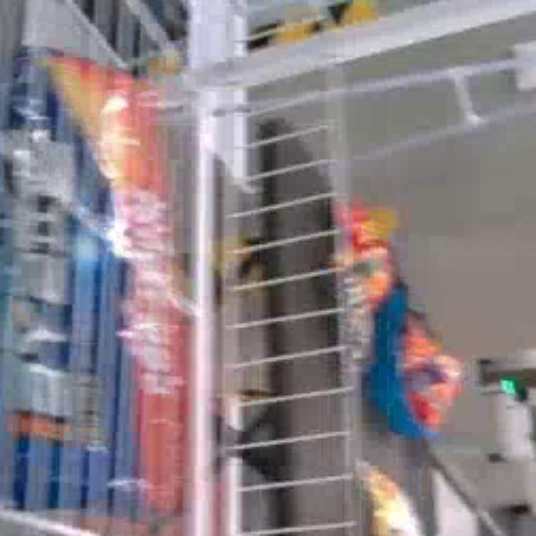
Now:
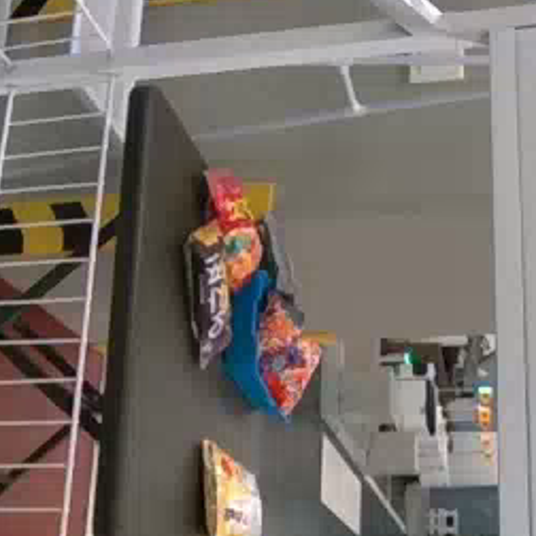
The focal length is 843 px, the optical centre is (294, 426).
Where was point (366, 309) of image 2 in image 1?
[490, 325]
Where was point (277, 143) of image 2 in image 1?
[392, 167]
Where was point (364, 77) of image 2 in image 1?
[480, 87]
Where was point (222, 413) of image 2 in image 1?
[368, 438]
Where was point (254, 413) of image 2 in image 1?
[395, 437]
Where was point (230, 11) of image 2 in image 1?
hidden
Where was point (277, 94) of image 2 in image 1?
[387, 119]
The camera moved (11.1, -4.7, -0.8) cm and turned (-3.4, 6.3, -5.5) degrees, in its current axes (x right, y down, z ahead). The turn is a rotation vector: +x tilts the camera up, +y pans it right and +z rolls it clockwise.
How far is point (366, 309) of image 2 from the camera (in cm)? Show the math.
Same point in image 1: (490, 325)
Lens distortion: small
With the camera's turn undone = (490, 325) rotated by (3.4, -6.3, 5.5) degrees = (407, 291)
Shift in x = 407 − 366 = 41 px
Pixels from centre = 407 − 294 = 113 px
Depth = (focal length × move right − pixels from centre × move ahead) ÷ shift = (843 × 11.1 − 113 × (-0.8)) ÷ 41 = (9357.3 − (-90.4)) ÷ 41 = 9447.7 ÷ 41 = 230.4 cm
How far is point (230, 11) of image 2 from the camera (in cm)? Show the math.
Same point in image 1: hidden, so can't triangulate
Depth by eye ≈ 203.4 cm
